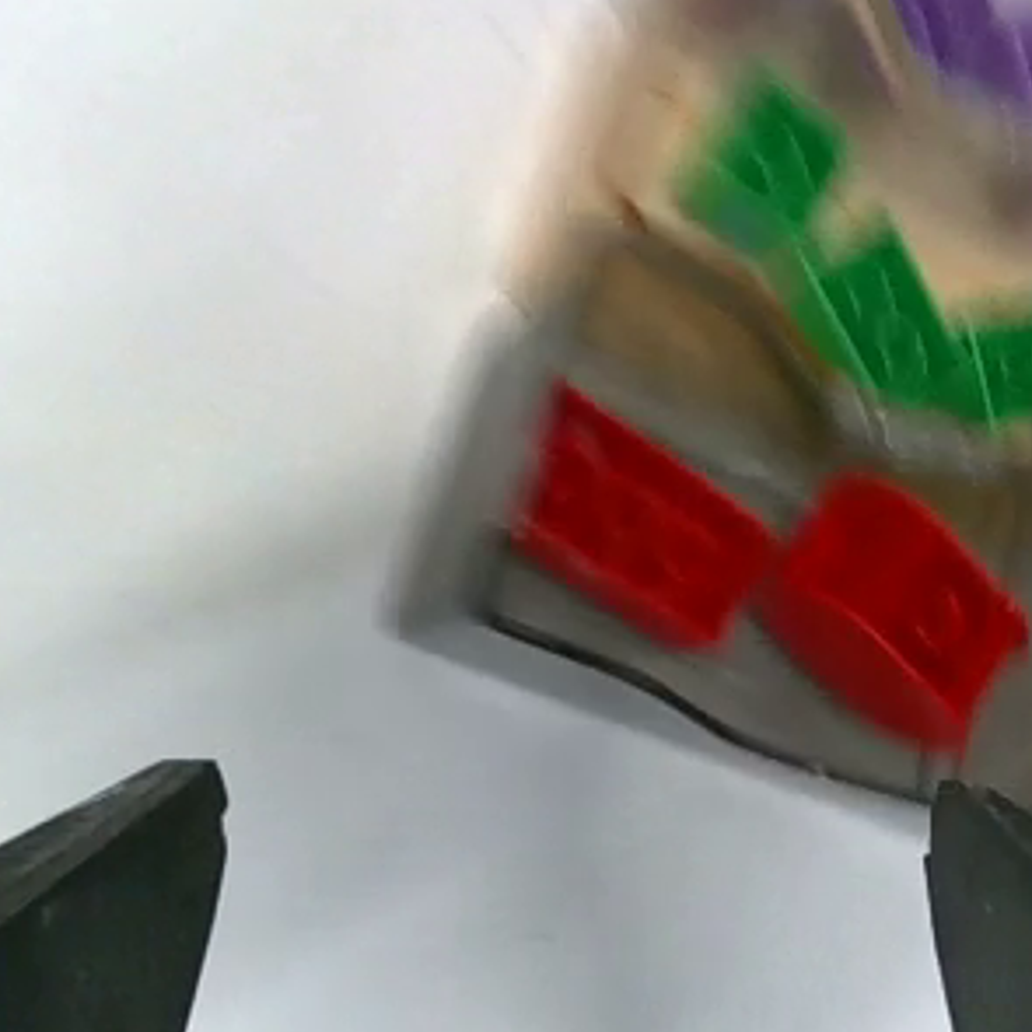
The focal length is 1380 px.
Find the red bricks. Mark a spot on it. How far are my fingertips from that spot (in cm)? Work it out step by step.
Where the fingertips would meet: pixel (566, 806), depth: about 14.9 cm
Red bricks: pixel (764, 554), depth: about 31.5 cm
Forward = object depth - fingertip depth = 31.5 - 14.9 = 16.6 cm
Right of the fingertips: about 3.8 cm
Down from the fingertips: about -3.9 cm
Distance = sqrt(forward^2 + right^2 + down^2) = sqrt(16.6^2 + 3.8^2 + (-3.9)^2) = 17.5 cm
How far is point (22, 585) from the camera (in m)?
0.27
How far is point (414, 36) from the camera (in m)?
0.32
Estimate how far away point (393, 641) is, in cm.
30.2
